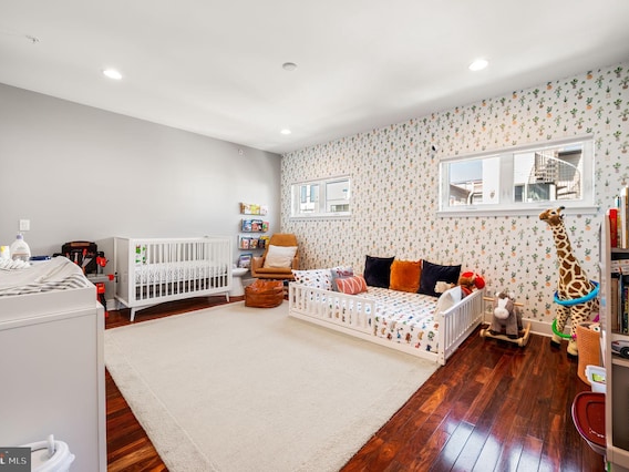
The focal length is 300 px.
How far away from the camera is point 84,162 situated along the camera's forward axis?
3.46 meters

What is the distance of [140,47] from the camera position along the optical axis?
232 centimetres

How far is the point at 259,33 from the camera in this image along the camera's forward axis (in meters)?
2.17

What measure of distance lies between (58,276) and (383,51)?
2550 mm

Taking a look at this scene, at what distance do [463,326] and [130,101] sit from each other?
13.8 feet

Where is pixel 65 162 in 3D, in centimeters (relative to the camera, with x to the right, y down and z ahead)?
(-284, -84, 334)

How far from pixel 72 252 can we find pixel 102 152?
49.4 inches

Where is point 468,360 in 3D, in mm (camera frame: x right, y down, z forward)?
(1224, 989, 2379)

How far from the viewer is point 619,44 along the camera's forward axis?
90.4 inches

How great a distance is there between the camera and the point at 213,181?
4.66 metres

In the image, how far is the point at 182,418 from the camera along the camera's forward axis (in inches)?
63.2

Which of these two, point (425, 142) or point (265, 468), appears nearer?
point (265, 468)

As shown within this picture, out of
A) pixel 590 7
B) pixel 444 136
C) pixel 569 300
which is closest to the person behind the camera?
pixel 590 7

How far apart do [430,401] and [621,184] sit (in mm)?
2488

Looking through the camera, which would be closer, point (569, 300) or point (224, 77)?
point (569, 300)

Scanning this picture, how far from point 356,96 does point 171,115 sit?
2.33 meters

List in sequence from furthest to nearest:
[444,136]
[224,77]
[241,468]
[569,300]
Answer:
[444,136], [224,77], [569,300], [241,468]

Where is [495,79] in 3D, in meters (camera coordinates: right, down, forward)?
(1.69, -1.46, 2.81)

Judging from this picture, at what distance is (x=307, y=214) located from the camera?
5.26 metres

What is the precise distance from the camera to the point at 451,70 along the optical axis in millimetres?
2649

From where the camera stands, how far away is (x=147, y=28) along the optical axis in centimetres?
212

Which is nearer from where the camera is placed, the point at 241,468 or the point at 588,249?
the point at 241,468

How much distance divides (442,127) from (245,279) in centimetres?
374
